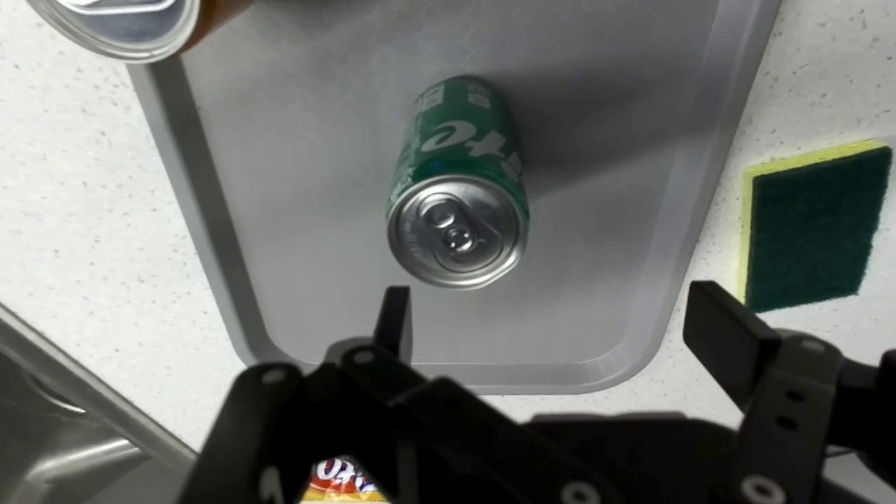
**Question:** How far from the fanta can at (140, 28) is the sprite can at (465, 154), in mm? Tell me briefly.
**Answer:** Around 110 millimeters, point to point.

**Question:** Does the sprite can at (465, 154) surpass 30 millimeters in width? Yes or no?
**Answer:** yes

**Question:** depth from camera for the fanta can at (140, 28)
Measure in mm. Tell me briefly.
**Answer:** Around 152 millimeters.

